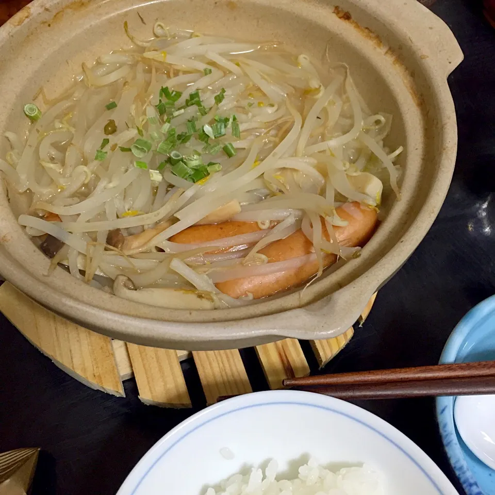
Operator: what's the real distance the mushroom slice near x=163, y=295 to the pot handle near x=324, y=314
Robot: About 3.3 inches.
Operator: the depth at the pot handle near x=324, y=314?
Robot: About 11.4 inches.
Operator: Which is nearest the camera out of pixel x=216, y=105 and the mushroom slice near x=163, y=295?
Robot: The mushroom slice near x=163, y=295.
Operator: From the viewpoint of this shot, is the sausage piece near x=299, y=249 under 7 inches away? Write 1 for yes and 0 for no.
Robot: 0
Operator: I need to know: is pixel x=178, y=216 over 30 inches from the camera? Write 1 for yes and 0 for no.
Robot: 0
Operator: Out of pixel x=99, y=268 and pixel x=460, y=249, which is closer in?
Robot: Pixel x=99, y=268.
